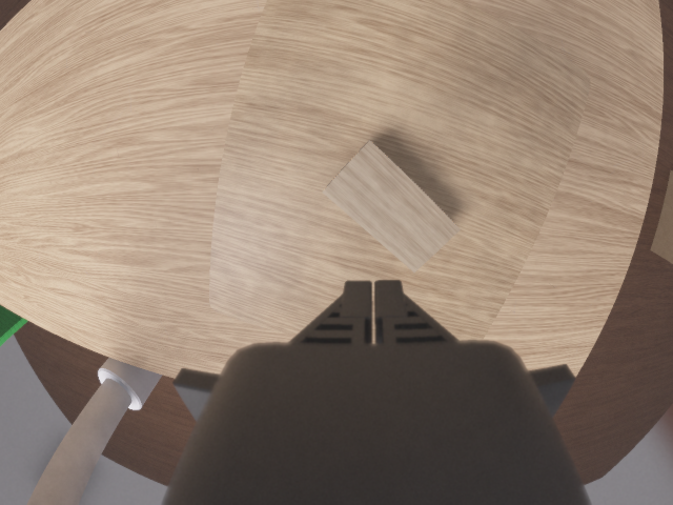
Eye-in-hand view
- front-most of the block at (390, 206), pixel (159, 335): block at (390, 206)
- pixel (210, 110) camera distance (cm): 20.0
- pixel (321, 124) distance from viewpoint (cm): 19.8
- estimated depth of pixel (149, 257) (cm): 25.8
